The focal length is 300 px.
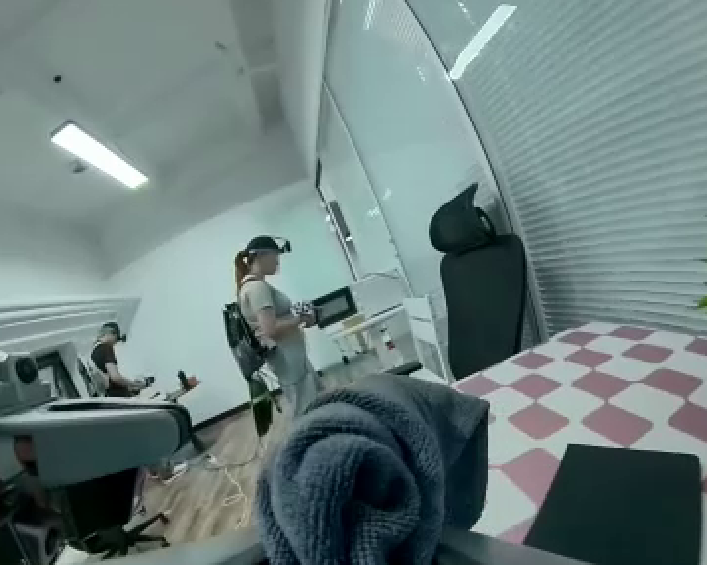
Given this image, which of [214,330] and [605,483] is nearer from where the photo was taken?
[605,483]

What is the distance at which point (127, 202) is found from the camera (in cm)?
357.8

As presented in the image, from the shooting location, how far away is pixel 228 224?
3.790 metres

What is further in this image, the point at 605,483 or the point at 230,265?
the point at 230,265

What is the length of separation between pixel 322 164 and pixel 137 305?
2981mm

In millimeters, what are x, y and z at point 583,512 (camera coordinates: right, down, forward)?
(215, 190, 174)

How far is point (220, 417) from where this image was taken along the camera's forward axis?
3.556m

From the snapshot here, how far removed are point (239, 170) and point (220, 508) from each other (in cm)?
382.7

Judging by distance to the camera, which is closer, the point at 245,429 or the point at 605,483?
the point at 605,483

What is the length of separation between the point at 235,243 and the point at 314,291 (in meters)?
1.195

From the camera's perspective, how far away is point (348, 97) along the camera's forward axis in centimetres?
176.0

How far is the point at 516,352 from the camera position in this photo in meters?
0.744

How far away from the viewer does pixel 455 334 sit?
1116mm

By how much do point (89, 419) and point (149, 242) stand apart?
174.14 inches

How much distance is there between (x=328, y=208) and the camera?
3756 millimetres

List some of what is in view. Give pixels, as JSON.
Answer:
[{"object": "bunched grey cloth", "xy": [376, 498]}]

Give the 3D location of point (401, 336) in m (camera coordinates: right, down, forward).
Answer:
(0.338, 0.368, 2.030)

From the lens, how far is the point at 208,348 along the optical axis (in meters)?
3.612
